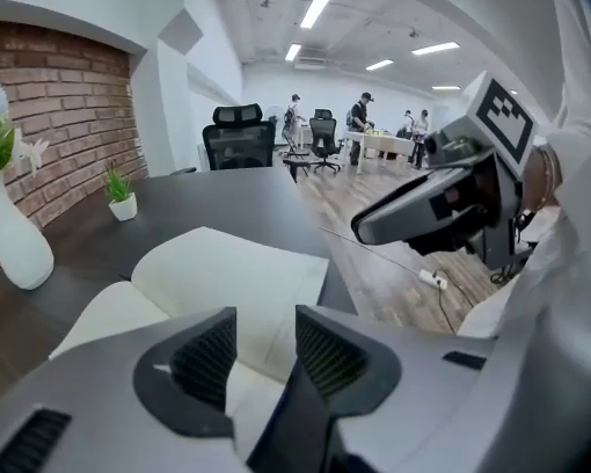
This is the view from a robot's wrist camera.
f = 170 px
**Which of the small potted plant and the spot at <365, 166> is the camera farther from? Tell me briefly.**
The spot at <365, 166>.

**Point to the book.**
<233, 273>

